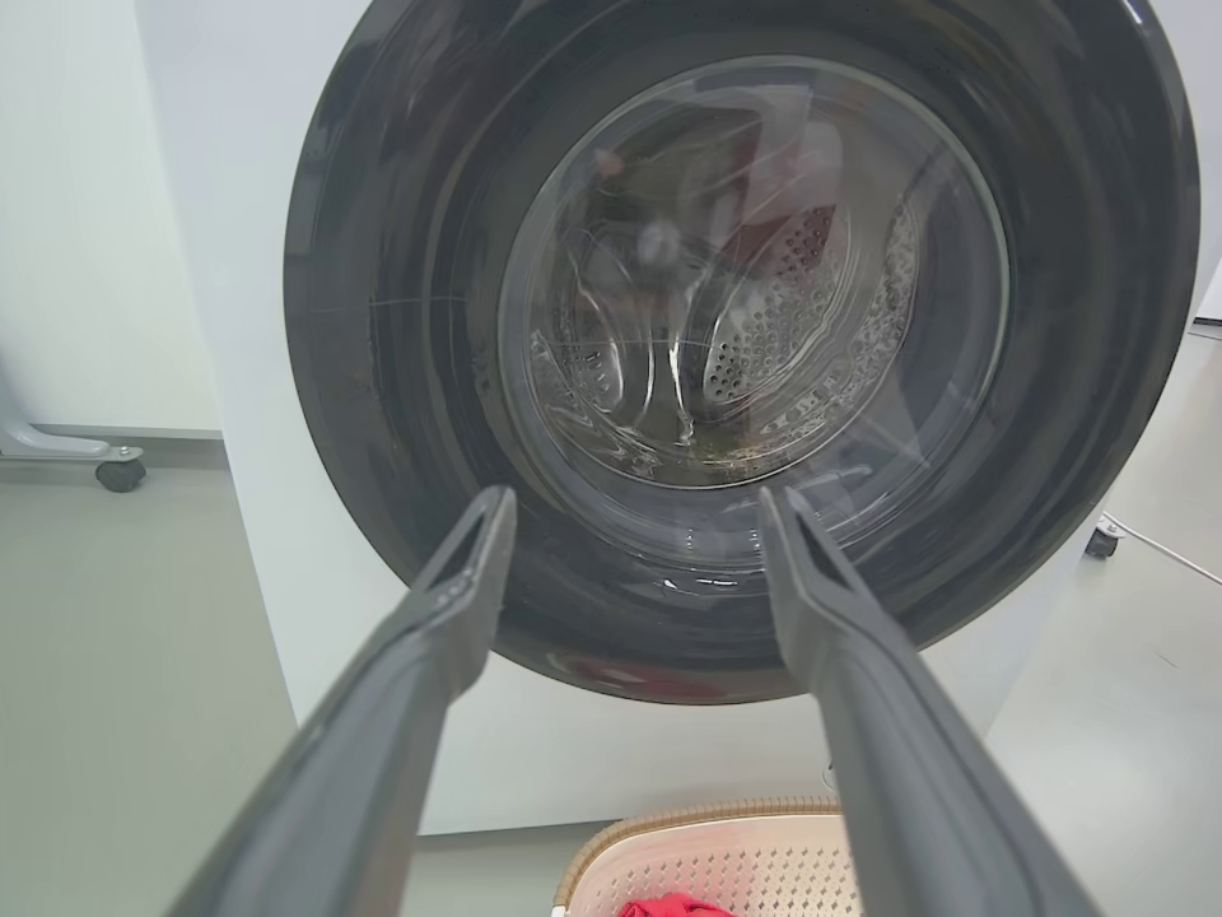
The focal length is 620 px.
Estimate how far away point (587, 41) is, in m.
0.245
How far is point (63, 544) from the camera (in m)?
0.882
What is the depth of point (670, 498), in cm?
42.4
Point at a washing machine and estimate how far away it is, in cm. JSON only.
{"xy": [646, 256], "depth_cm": 34.8}
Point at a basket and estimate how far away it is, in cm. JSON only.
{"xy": [752, 855], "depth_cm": 48.0}
